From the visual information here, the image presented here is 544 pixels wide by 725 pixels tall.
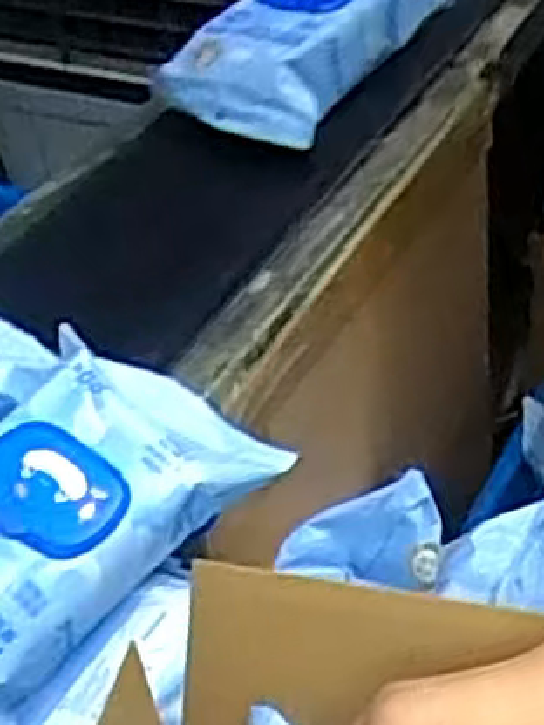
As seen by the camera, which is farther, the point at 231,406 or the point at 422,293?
the point at 422,293

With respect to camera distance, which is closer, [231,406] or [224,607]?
[224,607]

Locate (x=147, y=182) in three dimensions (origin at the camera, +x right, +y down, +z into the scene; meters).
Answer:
(-0.093, -0.134, 0.943)

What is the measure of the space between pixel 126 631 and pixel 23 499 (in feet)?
0.330

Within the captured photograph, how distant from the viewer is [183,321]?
2.926 ft

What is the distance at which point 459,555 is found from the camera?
0.783 metres

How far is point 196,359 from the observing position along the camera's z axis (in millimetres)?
796

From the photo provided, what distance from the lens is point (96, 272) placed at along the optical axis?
2.902ft

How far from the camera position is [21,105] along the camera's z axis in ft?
6.213

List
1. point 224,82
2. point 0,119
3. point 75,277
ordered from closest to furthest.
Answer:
point 75,277
point 224,82
point 0,119

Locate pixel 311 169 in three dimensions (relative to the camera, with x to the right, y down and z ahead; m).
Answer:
(0.030, -0.144, 0.943)

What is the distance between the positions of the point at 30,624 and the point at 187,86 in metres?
0.519

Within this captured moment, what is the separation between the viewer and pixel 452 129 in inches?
40.85

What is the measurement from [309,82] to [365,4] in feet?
0.360

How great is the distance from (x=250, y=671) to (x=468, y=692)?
0.141m

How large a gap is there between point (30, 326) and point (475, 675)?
0.424m

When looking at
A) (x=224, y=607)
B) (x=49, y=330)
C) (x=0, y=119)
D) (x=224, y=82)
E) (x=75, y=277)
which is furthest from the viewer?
(x=0, y=119)

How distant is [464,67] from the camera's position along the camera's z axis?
3.583ft

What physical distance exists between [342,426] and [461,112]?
286 mm

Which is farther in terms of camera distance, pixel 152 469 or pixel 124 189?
pixel 124 189

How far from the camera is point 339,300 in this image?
2.995 ft

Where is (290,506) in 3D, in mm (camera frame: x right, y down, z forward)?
(14, 112, 966)

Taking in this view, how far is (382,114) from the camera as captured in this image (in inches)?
40.78
